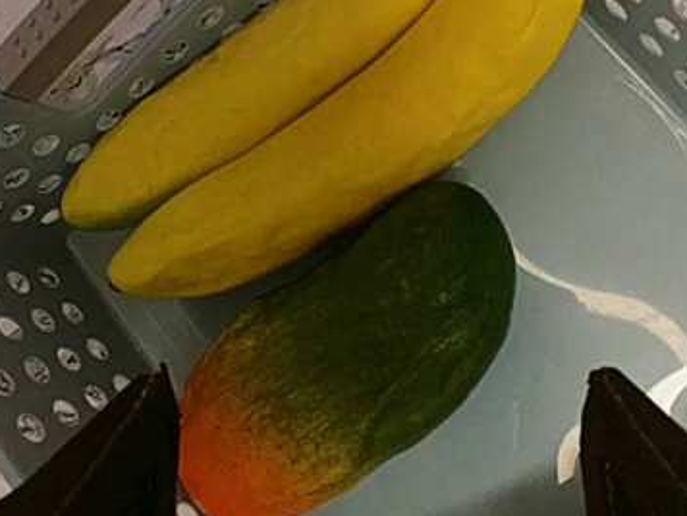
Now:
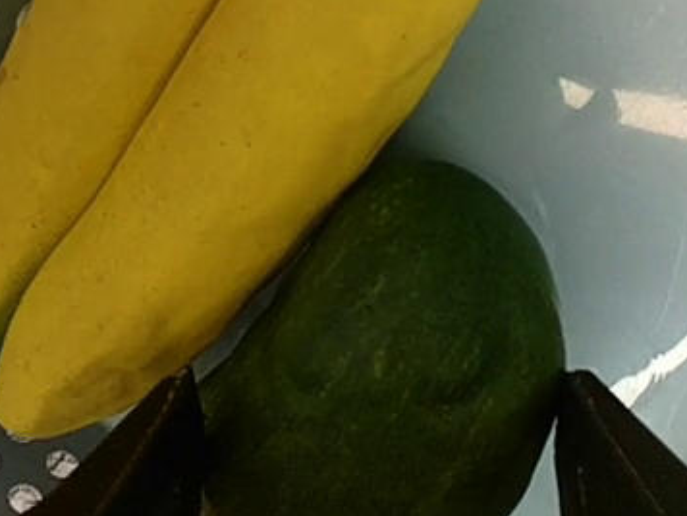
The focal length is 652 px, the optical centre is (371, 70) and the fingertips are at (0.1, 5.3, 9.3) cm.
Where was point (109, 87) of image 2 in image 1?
[289, 88]
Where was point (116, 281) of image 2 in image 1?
[258, 197]
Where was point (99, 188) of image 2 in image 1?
[258, 144]
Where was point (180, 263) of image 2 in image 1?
[305, 197]
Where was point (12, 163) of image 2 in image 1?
[204, 110]
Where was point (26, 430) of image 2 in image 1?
[134, 284]
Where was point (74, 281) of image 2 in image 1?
[223, 192]
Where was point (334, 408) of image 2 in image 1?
[375, 288]
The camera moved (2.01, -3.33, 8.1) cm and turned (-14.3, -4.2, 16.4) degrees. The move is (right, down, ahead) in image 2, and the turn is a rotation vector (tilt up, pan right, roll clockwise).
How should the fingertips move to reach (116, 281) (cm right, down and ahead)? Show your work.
Same point in image 1: (258, 197)
Lens distortion: significant, but it mostly cancels in the depth
Without the rotation = (258, 197) rotated by (14.3, 4.2, -16.4) degrees = (324, 54)
Parallax in y = 54 - 281 = -227 px
Pixels from centre = 54 - 70 = -16 px
Depth = (focal length · move down - pixels from centre · move ahead) / parallax = (652 · (-3.33) - (-16) · 8.1) / (-227) = (-2171.16 - (-129.6)) / (-227) = -2041.56 / (-227) = 9.0 cm
Right of the camera ≈ -3.8 cm
Down from the camera ≈ 3.2 cm
Offset = (right, down, depth) - fingertips = (-3.8, 3.2, 9.0) - (0.1, 5.3, 9.3) = (-3.9, -2.1, -0.3) cm
Would the fingertips close on that exact spot? no
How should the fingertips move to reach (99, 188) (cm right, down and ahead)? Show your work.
Same point in image 1: (258, 144)
Lens distortion: too large to triangulate
Depth ≈ 10.2 cm
Right of the camera ≈ -4.6 cm
Down from the camera ≈ 2.0 cm
Offset = (right, down, depth) - fingertips = (-4.6, 2.0, 10.2) - (0.1, 5.3, 9.3) = (-4.7, -3.3, 0.9) cm
Would the fingertips close on that exact spot? no
